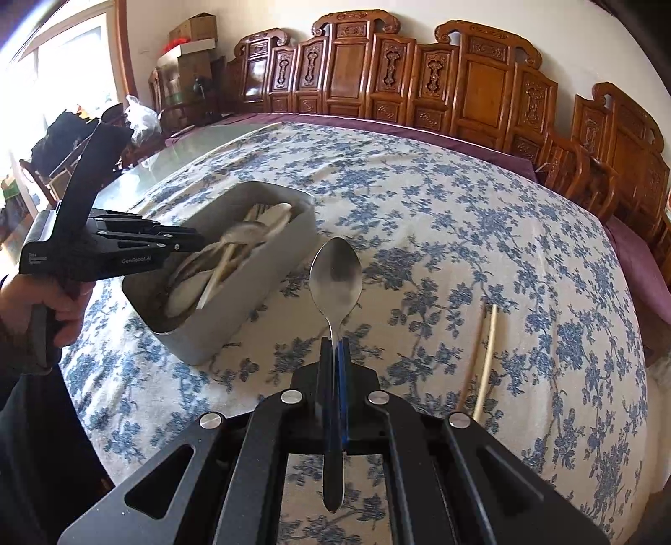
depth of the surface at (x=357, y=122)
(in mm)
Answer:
1067
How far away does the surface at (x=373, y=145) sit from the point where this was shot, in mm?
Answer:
517
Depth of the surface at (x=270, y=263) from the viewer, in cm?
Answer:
22.8
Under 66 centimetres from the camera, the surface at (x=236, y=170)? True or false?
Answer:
True
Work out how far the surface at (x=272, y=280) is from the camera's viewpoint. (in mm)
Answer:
241
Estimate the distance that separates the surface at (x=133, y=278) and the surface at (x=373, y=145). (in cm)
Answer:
52.5
